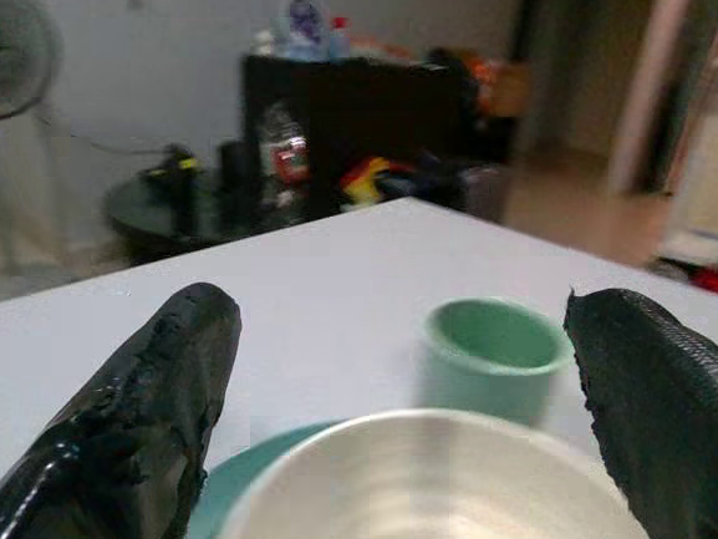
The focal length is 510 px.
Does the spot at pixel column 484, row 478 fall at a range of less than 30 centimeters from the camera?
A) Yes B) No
A
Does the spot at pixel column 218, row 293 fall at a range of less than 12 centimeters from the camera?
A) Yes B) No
A
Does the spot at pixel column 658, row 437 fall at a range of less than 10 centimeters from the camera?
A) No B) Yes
B
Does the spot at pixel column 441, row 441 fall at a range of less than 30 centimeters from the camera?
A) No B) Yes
B
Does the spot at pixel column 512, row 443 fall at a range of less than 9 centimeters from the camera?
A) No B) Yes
A
